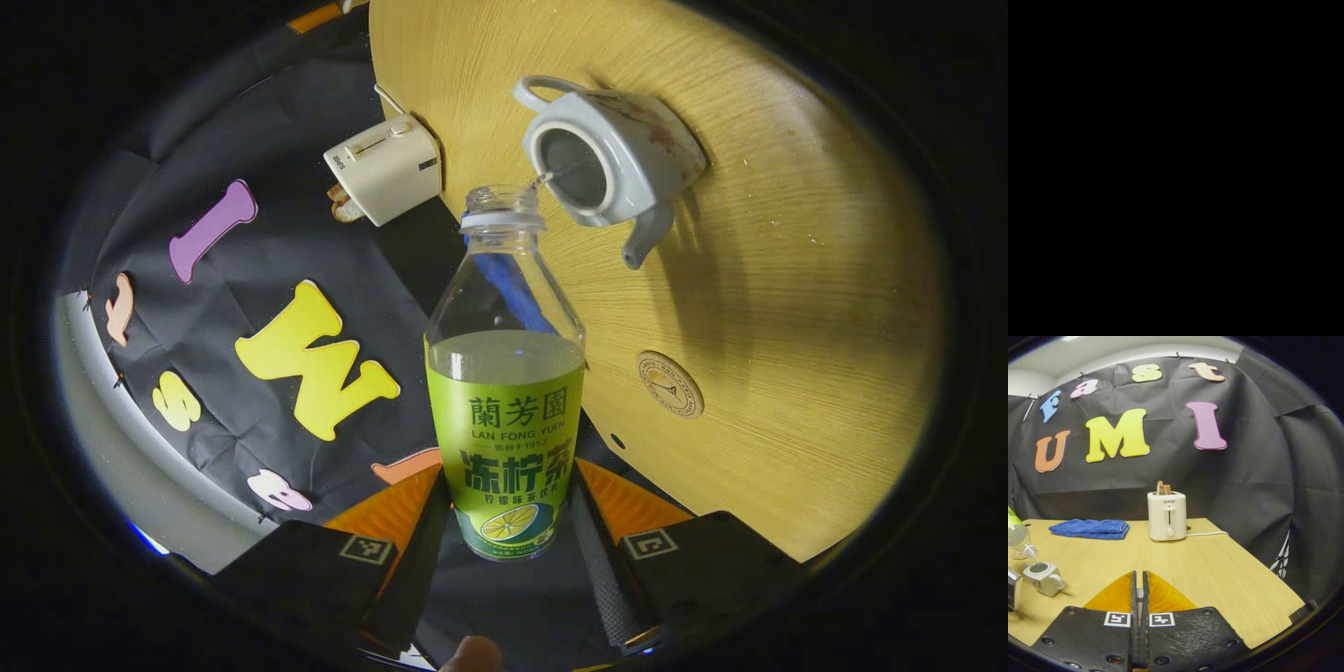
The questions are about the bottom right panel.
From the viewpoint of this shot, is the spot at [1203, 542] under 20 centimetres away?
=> No.
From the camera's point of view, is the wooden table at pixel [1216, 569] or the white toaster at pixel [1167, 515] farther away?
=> My answer is the white toaster.
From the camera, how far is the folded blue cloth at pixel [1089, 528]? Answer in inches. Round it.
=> It's roughly 20 inches from the lens.
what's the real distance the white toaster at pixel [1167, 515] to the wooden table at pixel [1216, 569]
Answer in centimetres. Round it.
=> The distance is about 24 centimetres.
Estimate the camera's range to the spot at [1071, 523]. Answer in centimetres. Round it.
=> 57 centimetres or so.
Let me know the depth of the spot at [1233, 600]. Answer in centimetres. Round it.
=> Somewhere near 19 centimetres.
